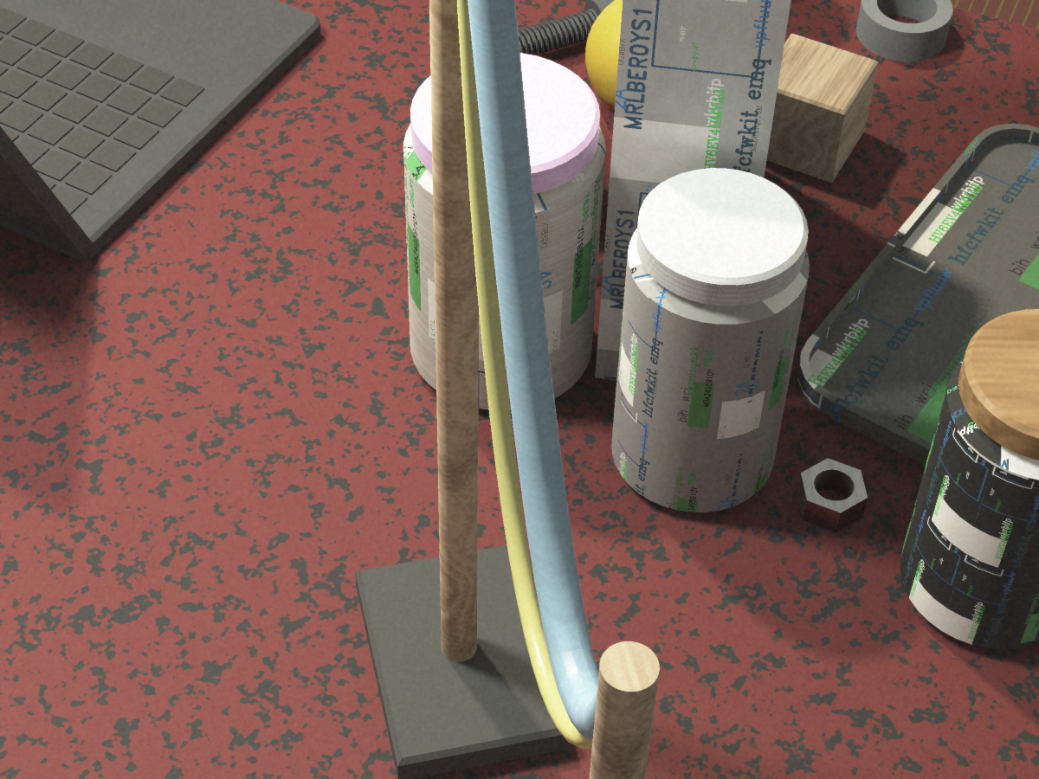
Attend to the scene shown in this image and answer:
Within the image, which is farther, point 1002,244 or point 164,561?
point 1002,244

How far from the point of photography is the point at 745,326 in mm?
720

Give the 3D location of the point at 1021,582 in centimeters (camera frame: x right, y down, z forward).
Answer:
(19.0, 7.3, 72.6)

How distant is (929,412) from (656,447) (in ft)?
0.47

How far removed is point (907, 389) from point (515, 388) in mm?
403

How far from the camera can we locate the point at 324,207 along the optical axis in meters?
0.93

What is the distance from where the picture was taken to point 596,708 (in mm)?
440

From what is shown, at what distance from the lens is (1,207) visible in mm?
888

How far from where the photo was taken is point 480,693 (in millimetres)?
730

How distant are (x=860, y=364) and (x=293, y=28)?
354 millimetres

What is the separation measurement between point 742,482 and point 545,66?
19.0 centimetres

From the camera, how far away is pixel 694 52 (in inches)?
28.26

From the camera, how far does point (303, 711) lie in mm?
740

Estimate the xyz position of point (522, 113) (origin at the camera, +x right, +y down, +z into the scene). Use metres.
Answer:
(0.001, -0.068, 0.471)

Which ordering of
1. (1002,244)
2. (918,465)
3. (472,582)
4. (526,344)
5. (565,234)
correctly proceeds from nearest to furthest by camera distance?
(526,344)
(472,582)
(565,234)
(918,465)
(1002,244)

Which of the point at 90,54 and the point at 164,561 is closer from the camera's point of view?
the point at 164,561

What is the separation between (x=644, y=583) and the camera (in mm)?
784
